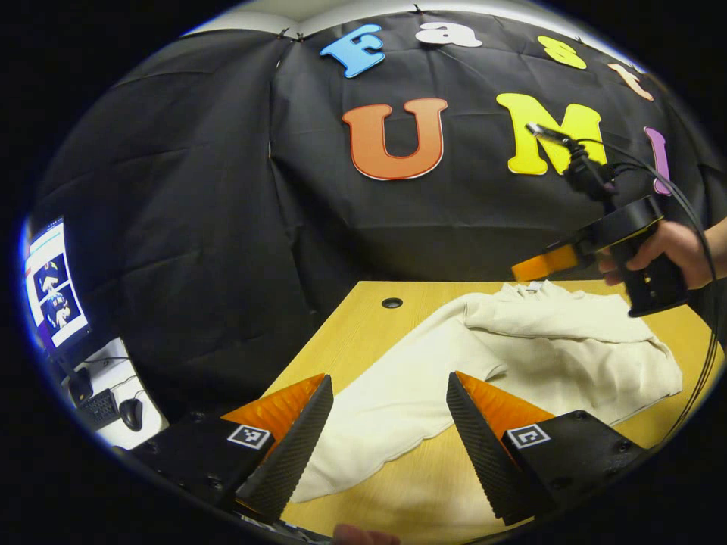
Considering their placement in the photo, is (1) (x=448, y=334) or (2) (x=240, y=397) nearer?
(1) (x=448, y=334)

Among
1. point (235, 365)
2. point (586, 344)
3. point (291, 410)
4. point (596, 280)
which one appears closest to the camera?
point (291, 410)

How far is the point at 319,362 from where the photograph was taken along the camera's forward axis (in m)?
0.388

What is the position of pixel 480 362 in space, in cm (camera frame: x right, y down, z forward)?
(17.2, 15.5, 30.9)

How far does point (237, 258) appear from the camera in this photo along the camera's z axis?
0.657 m

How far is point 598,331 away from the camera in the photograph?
26.7 cm

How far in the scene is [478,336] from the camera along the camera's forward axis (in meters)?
0.378

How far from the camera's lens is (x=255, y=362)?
2.422 feet

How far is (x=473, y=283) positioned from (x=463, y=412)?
592 mm

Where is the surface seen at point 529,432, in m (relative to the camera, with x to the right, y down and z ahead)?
(0.057, 0.066, 0.052)

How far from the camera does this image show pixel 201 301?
61.1cm

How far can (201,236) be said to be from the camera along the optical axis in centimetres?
56.8

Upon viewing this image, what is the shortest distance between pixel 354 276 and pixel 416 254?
0.756 ft

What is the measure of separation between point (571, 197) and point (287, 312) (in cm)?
95.0

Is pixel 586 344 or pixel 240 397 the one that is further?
pixel 240 397

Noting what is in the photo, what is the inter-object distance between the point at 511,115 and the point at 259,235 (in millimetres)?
816

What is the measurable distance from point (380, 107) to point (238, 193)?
1.630 feet

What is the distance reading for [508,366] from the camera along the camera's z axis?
286 millimetres

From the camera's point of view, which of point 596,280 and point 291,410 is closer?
point 291,410

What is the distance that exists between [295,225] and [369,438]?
69.1 centimetres

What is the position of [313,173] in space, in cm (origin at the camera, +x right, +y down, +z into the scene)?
(-15.7, -33.6, 66.6)

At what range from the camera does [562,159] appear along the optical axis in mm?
399

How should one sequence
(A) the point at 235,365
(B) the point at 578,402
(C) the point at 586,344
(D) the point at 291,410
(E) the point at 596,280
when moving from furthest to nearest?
(A) the point at 235,365 > (E) the point at 596,280 > (C) the point at 586,344 > (B) the point at 578,402 > (D) the point at 291,410
